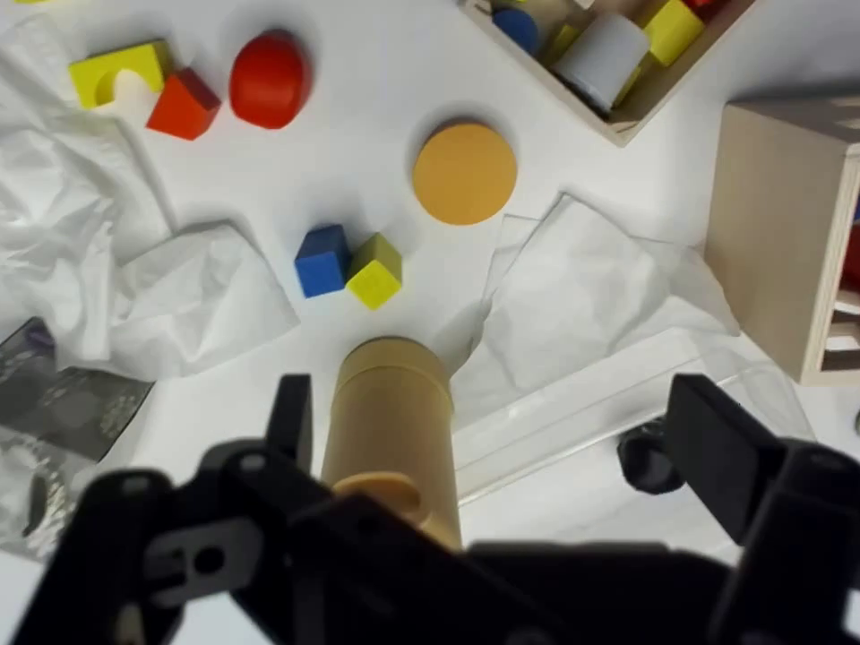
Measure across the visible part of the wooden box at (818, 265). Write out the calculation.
True span ≈ 18.1 cm
Opposite edges: (818, 98), (818, 383)
Apparent span = 383 − 98 = 285 px
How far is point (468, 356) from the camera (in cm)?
53.9
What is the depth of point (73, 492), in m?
0.471
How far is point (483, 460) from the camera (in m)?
0.558
